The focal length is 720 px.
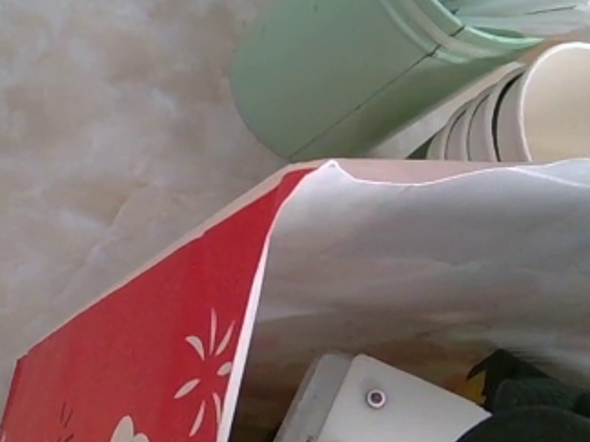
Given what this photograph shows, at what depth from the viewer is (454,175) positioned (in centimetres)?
13.7

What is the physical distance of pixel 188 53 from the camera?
41.2 centimetres

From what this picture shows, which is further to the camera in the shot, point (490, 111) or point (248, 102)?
point (248, 102)

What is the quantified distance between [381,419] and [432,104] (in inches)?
7.69

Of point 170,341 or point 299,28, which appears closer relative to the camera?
point 170,341

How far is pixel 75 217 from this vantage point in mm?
357

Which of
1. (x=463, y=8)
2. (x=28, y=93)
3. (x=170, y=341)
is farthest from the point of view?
(x=28, y=93)

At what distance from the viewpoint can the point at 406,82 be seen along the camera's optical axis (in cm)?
32.8

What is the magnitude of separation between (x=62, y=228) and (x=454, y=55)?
0.658 feet

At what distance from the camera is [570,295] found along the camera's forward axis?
186 mm

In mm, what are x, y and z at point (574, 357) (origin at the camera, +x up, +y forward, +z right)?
(-38, 206, 76)

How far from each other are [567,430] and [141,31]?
0.348 meters

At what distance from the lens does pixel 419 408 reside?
197 mm

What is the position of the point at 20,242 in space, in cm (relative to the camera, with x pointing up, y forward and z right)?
(-1.1, 34.1, -13.5)

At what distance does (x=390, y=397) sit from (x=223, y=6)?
300 millimetres

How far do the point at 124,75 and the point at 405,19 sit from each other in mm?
166

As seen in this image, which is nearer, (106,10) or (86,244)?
(86,244)

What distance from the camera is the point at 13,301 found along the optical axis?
333 millimetres

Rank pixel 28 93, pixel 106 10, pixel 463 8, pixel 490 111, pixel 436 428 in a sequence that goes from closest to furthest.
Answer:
pixel 436 428 → pixel 490 111 → pixel 463 8 → pixel 28 93 → pixel 106 10

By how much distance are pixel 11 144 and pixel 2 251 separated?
57 millimetres

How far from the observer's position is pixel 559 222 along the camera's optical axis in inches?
6.25

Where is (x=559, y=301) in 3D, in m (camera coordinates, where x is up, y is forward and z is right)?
(-0.020, 0.189, 0.066)

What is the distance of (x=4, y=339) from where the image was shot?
0.326 m
